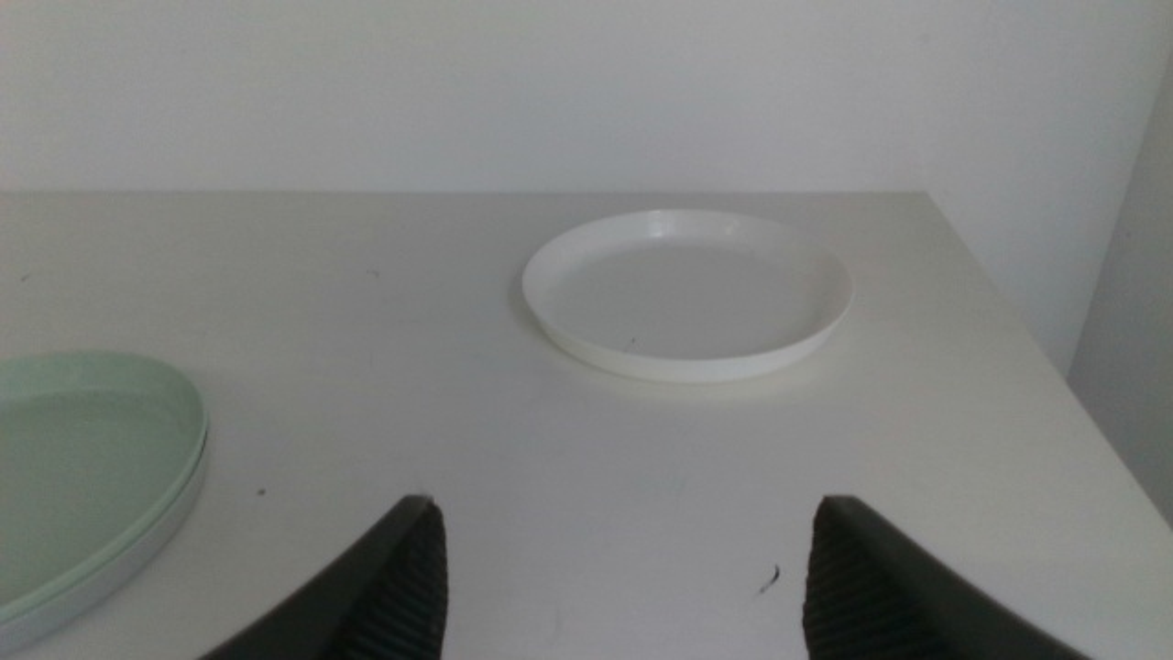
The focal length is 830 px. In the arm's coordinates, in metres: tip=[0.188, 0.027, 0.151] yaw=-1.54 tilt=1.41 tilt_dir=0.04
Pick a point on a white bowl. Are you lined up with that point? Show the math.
White bowl: at (688, 292)
Where the gripper would land if it went straight down: below the picture
Gap right in the picture ≈ 0.046 m
Gap up in the picture ≈ 0.349 m
Picture right, in the arm's axes = (cos(yaw), sin(yaw)) = (cos(-1.54), sin(-1.54)) = (0.031, -1.000)
Picture up, in the arm's axes = (-sin(yaw), cos(yaw)) = (1.000, 0.031)
Move = gap right × picture right + gap up × picture up = 0.046 × (0.031, -1.000) + 0.349 × (1.000, 0.031) = (0.350, -0.035) m
New position = tip + move = (0.188, 0.027) + (0.350, -0.035) = (0.538, -0.008) m
Distance to move = √(0.350² + (-0.035)²) = 0.352 m
Lined up (within 0.02 m)? 0.352 ≥ 0.02, so no
